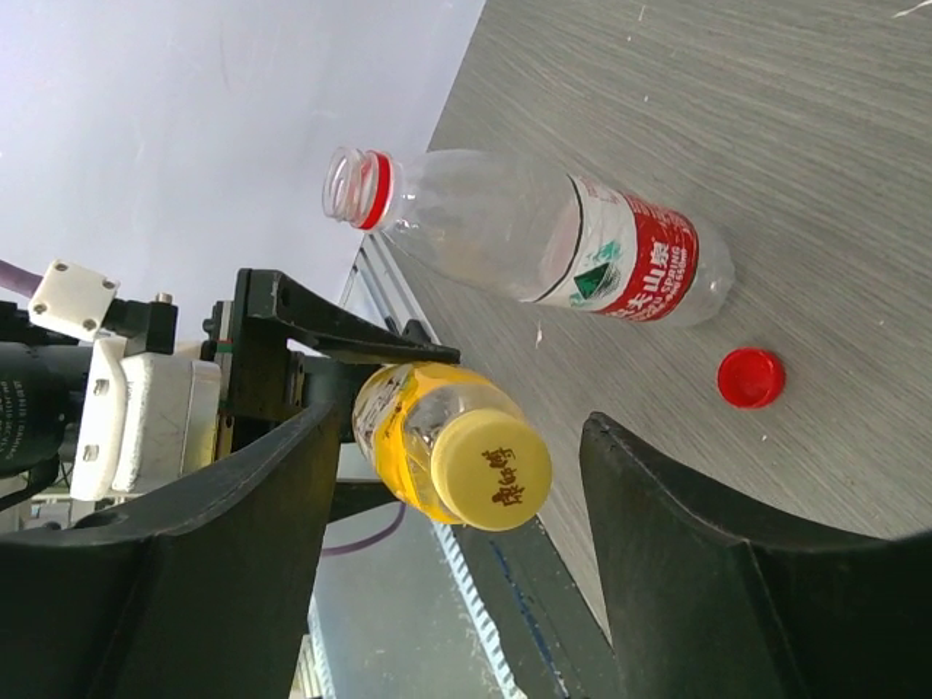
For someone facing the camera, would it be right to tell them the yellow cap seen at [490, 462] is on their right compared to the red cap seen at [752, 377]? Yes
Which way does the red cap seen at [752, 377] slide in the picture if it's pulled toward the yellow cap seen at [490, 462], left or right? Left
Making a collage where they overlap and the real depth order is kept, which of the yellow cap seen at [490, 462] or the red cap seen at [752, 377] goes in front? The yellow cap
